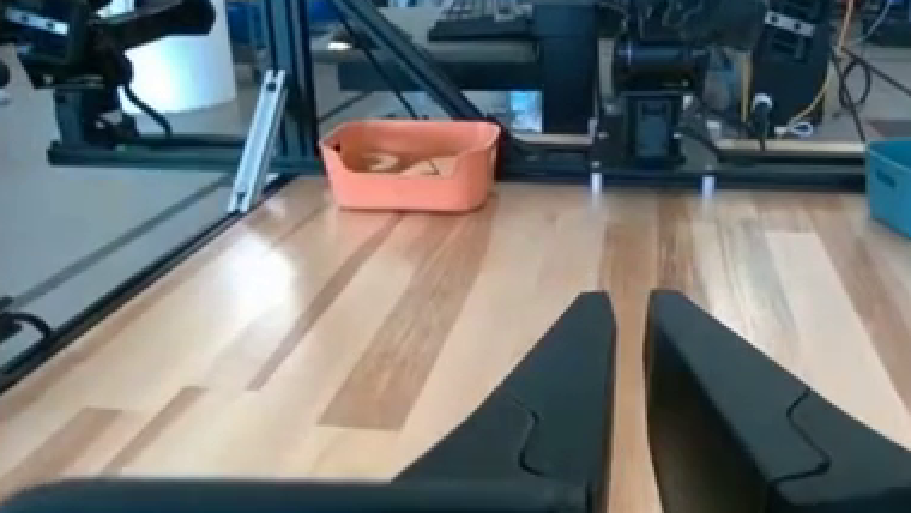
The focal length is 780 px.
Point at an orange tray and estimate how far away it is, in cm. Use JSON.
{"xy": [435, 149], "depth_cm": 76.3}
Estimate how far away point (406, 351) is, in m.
0.473
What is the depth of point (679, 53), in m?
0.716
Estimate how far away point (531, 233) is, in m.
0.648
